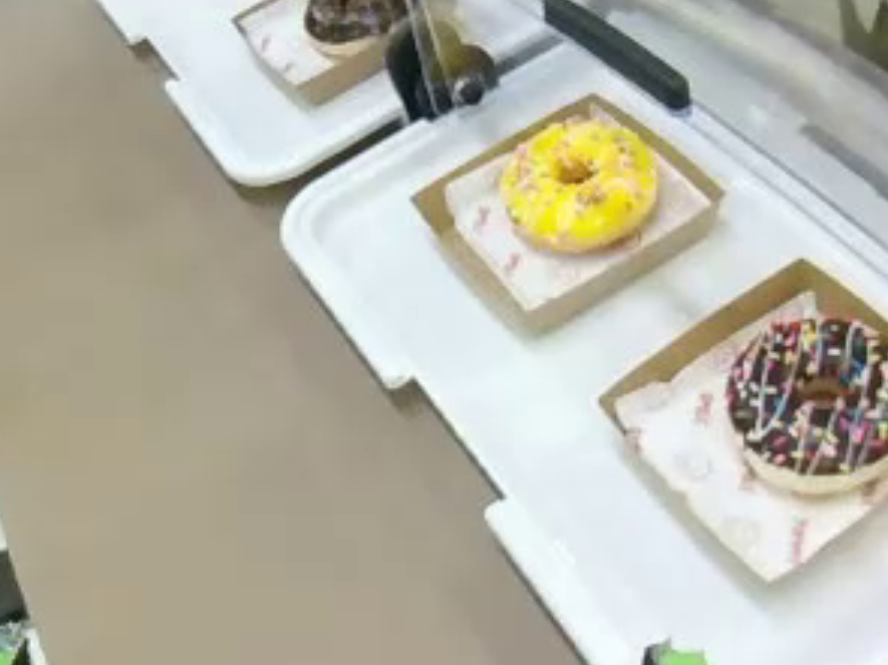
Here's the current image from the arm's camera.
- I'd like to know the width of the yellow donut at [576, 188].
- Approximately 9.4 centimeters.
